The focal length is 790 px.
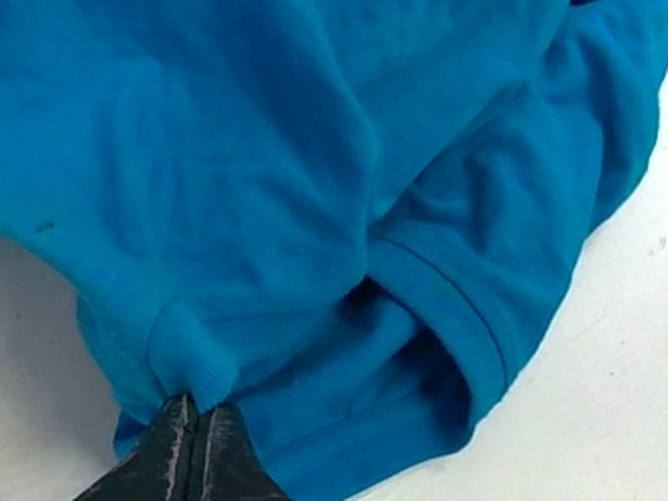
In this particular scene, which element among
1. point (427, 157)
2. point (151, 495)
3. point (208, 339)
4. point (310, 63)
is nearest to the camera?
point (151, 495)

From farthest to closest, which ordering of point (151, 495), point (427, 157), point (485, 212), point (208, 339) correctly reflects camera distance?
point (485, 212) > point (427, 157) > point (208, 339) > point (151, 495)

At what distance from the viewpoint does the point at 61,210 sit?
184 mm

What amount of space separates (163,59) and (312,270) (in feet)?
0.222

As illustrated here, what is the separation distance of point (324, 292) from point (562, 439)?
5.16 inches

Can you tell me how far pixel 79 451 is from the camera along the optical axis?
0.209 meters

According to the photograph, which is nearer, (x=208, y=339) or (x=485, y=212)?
(x=208, y=339)

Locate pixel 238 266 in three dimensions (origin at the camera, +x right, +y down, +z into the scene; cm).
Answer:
(-2.4, 0.4, 19.9)

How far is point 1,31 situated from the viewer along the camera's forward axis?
197 mm

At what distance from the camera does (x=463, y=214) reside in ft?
0.839

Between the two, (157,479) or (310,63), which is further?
(310,63)

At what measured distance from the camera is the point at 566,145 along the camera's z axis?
26.9 cm

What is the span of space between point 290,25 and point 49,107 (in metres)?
0.064

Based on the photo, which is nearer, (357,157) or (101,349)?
(101,349)

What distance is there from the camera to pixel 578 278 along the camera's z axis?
0.310 meters

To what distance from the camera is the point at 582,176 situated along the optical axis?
0.886 ft

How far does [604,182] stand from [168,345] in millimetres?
186

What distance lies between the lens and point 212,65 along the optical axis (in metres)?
0.208

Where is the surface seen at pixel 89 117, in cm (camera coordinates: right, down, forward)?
(-6.3, -3.4, 20.1)

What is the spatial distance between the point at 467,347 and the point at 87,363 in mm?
112

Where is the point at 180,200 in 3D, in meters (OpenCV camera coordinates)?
(-0.039, -0.013, 0.201)

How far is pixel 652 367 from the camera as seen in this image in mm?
318

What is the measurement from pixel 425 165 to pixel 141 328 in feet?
0.344
